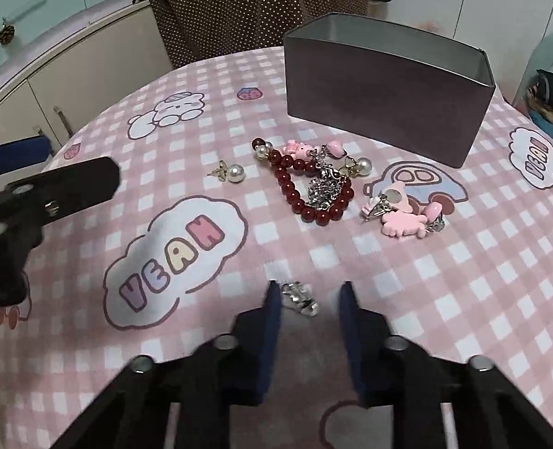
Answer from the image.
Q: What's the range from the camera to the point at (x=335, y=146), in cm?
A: ~17.5 centimetres
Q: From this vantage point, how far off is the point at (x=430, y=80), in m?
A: ~0.133 metres
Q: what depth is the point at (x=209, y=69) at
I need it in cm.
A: ~28.8 centimetres
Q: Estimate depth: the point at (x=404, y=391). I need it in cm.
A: ~5.6 centimetres
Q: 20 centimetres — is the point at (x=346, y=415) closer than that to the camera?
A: yep
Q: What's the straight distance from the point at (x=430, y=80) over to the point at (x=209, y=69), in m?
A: ~0.248 metres
